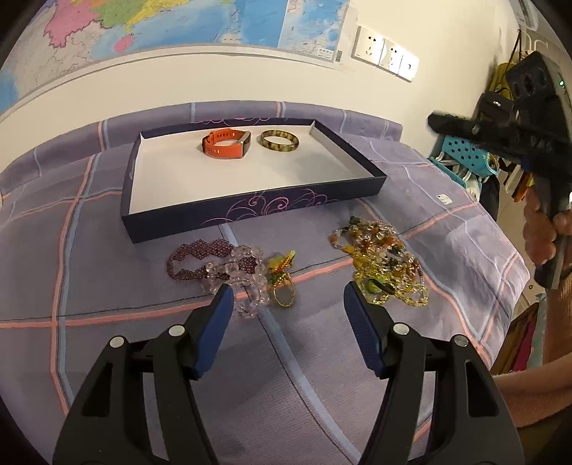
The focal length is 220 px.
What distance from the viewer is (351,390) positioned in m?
0.110

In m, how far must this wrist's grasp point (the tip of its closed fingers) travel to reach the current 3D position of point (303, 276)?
0.041

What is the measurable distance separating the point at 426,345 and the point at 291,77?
1.502ft

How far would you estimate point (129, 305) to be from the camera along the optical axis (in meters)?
0.118

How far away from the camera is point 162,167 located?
0.753 feet

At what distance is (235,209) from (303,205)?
0.238 feet

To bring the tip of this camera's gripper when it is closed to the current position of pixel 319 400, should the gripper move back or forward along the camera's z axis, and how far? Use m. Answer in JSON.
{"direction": "back", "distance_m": 0.027}

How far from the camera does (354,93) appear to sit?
17.34 inches

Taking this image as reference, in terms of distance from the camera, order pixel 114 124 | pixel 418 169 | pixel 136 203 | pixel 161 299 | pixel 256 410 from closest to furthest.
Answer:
pixel 256 410 → pixel 161 299 → pixel 136 203 → pixel 114 124 → pixel 418 169

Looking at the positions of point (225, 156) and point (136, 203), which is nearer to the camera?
point (136, 203)

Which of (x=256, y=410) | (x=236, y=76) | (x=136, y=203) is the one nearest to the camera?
(x=256, y=410)

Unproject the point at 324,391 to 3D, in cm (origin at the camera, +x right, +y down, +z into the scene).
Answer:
(2.3, 9.9, 10.8)

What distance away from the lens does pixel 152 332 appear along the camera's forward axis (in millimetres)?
111

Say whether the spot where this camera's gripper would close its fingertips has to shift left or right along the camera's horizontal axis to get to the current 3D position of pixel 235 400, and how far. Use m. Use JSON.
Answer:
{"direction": "left", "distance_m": 0.030}

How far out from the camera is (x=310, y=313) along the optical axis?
0.148 meters

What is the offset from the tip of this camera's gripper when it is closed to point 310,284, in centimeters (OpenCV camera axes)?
(1.8, 0.6, 3.5)

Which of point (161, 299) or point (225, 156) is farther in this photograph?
point (225, 156)

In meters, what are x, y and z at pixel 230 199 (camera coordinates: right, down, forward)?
(-0.047, -0.026, 0.175)

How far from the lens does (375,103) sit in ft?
1.584

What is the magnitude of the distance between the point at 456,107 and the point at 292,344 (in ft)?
3.517

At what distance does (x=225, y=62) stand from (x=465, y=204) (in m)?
0.528

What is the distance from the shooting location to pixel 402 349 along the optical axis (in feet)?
0.202

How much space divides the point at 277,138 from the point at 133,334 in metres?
0.325

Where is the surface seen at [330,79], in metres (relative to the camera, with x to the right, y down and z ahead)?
(0.092, -0.330, 0.394)

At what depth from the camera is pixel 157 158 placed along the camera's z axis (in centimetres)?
24.1

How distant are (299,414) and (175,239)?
0.159m

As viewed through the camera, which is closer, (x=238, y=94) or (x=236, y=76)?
(x=236, y=76)
